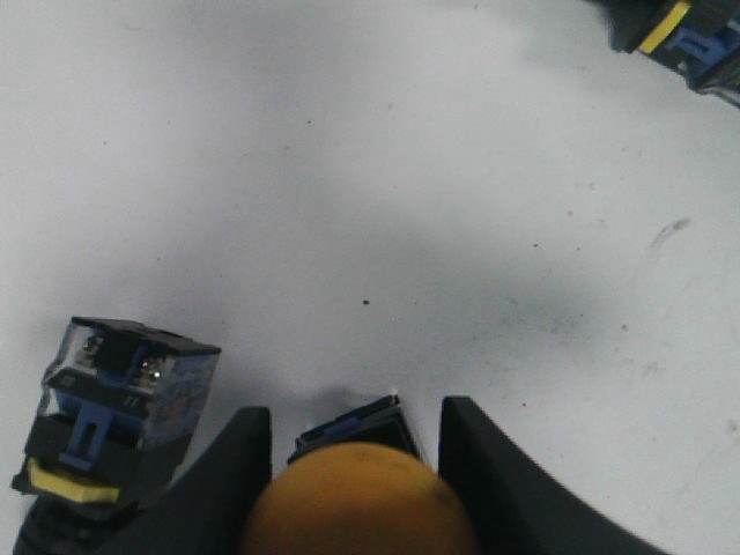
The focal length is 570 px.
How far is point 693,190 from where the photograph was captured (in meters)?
0.179

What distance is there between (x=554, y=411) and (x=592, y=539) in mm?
115

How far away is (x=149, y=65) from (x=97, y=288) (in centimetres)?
7.7

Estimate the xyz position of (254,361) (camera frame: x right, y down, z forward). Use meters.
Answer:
(-0.036, 0.034, 0.179)

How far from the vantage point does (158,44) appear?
0.640 ft

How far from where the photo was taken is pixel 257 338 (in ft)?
0.590

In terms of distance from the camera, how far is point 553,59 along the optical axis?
186 mm

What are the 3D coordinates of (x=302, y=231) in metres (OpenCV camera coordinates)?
(-0.022, -0.007, 0.184)

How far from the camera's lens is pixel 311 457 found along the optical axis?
8.8 centimetres

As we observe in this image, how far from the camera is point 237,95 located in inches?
7.54

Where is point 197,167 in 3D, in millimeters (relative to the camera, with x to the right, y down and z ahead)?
(-58, -28, 189)

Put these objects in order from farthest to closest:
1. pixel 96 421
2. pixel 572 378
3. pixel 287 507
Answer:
pixel 572 378, pixel 96 421, pixel 287 507

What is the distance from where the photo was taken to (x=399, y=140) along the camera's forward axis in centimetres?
18.7

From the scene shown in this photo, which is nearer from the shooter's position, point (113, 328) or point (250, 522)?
point (250, 522)

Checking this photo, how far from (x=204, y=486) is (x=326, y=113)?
0.449ft

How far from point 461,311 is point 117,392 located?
100mm

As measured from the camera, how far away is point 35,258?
7.37 inches

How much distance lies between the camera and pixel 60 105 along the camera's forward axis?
194mm

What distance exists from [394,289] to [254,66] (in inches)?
3.50

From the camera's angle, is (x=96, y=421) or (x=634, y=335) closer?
(x=96, y=421)

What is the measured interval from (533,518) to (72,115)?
0.191 metres

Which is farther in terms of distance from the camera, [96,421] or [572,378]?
[572,378]

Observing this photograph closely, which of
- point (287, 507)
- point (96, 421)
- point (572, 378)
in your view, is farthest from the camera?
point (572, 378)
